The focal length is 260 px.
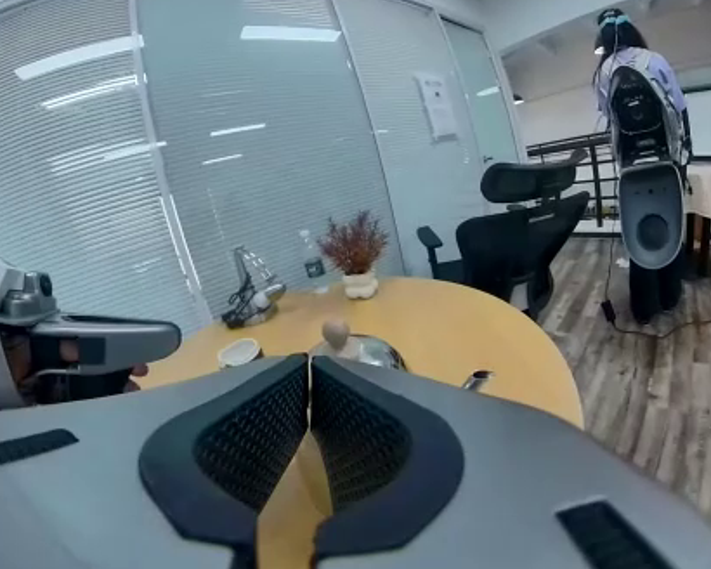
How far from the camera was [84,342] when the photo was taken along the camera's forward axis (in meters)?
0.118

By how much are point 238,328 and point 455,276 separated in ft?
3.734

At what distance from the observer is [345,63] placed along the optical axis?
1.096 m

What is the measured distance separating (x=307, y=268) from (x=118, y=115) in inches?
37.16

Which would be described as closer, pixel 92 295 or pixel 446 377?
pixel 446 377

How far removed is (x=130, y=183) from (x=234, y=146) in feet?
1.444

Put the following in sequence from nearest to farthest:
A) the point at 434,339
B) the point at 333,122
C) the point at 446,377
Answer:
the point at 446,377 → the point at 434,339 → the point at 333,122

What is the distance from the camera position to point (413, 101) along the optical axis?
1411 mm

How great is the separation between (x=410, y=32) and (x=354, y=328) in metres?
2.007

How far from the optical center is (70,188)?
0.565 meters

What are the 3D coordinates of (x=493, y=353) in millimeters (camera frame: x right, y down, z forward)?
(251, 130, 473)

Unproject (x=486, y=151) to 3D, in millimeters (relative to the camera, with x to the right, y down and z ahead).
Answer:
(1155, -1067, 1976)

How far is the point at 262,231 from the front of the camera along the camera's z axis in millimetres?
1034

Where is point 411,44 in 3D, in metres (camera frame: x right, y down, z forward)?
(0.465, -1.613, 1.349)

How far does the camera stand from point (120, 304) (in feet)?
2.515

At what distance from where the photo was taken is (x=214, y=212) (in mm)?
901

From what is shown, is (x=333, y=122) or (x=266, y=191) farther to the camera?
(x=333, y=122)

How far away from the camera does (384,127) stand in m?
1.305

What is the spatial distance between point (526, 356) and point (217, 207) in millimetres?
1049

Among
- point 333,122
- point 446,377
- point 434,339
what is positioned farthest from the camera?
point 333,122

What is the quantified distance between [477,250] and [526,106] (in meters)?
3.469

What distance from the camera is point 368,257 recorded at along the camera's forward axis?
0.752 m

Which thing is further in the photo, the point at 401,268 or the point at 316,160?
the point at 401,268
